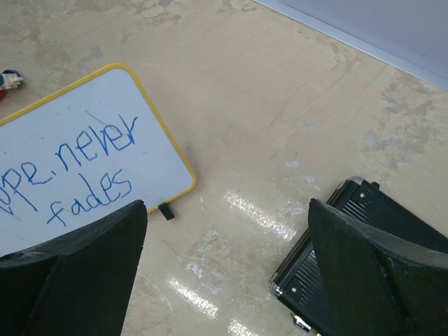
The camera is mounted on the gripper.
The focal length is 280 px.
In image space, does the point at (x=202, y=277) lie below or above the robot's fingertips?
below
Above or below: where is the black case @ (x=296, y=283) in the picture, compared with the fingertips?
below
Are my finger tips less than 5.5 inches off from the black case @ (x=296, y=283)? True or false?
false
